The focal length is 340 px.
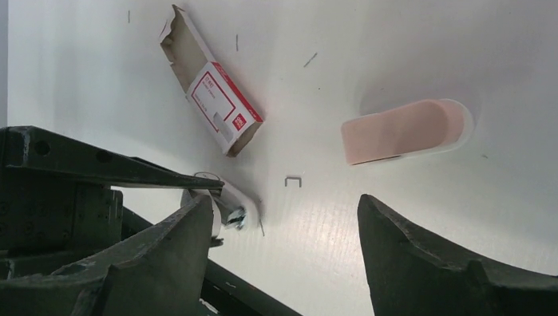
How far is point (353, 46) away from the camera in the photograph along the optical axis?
20.8cm

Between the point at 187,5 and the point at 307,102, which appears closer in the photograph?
the point at 307,102

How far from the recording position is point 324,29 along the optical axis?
0.220 m

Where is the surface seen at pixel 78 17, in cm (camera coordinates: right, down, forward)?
(-24.7, -17.3, 42.8)

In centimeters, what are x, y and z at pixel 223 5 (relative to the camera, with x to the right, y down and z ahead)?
(-4.4, -12.2, 27.4)

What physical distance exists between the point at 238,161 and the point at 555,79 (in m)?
0.203

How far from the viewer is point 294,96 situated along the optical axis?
237 millimetres

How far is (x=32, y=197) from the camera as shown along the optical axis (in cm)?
18.2

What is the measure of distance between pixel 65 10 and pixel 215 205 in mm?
377

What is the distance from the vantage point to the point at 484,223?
169 millimetres

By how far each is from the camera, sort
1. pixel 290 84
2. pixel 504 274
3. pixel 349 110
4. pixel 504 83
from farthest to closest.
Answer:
1. pixel 290 84
2. pixel 349 110
3. pixel 504 83
4. pixel 504 274

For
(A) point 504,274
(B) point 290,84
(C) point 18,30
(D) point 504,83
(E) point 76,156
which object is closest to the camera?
(A) point 504,274

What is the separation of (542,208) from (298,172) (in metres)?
0.138

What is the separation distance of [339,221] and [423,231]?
0.404ft

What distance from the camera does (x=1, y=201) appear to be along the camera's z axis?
6.67 inches

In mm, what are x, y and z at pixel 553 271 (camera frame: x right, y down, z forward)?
(127, 53, 153)

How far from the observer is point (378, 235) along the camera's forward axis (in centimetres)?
11.3

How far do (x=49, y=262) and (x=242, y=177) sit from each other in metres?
0.134

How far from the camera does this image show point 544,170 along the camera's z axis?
15.3 centimetres

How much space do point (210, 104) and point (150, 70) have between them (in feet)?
0.372

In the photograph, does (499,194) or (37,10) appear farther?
(37,10)

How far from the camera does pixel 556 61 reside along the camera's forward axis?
5.85 inches
